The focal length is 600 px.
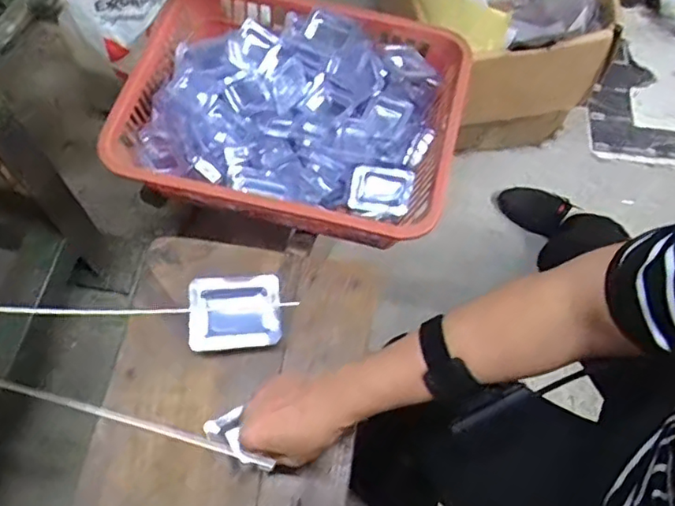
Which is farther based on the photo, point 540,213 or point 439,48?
point 540,213

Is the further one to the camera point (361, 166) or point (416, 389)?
point (361, 166)

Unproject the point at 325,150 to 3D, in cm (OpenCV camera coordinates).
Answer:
(-1.9, -16.3, 95.3)

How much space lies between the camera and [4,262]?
1164 millimetres

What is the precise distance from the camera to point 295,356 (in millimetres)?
621

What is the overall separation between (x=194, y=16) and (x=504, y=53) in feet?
1.85

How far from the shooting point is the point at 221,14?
1055mm

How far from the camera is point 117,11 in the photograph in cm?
91.1

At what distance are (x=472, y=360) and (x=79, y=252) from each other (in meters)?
0.85

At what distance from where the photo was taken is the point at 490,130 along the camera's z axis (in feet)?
4.29

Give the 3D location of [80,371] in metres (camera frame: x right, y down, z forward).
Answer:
(-0.463, 0.214, 1.079)

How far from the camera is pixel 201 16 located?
101.4 cm

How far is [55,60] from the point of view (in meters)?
1.52

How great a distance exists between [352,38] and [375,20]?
59mm

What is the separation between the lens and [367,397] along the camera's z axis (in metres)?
0.47

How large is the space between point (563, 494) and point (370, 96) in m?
0.67

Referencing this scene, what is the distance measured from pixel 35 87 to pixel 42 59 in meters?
0.09

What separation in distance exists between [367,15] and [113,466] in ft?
2.65

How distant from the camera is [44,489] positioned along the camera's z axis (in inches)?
40.98

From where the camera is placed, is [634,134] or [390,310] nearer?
[390,310]

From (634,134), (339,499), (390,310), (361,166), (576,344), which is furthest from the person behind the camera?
(634,134)

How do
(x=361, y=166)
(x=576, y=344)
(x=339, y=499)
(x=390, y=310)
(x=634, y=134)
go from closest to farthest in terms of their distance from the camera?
(x=576, y=344), (x=339, y=499), (x=361, y=166), (x=390, y=310), (x=634, y=134)

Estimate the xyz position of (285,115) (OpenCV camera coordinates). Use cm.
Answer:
(-8.6, -22.7, 98.7)
